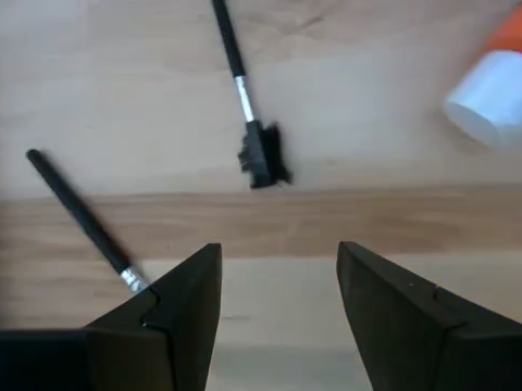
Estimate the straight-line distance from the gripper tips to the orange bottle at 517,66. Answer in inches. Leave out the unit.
3.8
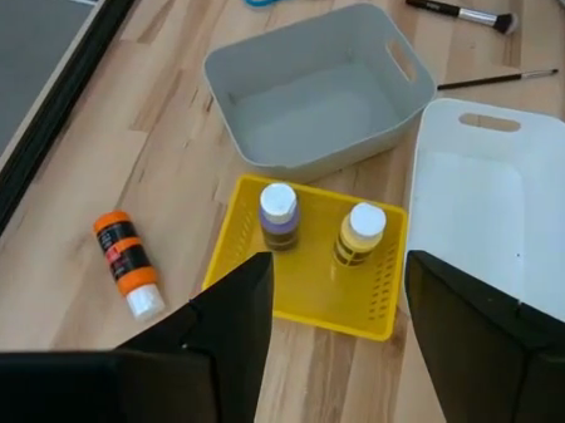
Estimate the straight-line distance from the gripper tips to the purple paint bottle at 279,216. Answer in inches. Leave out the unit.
7.8
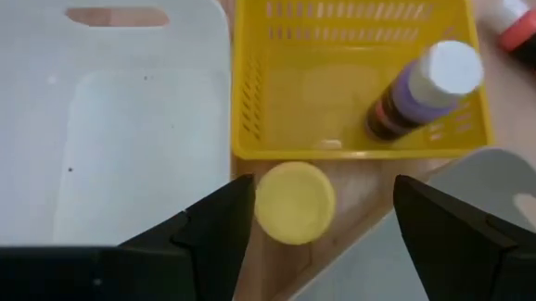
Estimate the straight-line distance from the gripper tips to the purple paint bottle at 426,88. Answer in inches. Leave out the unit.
2.9
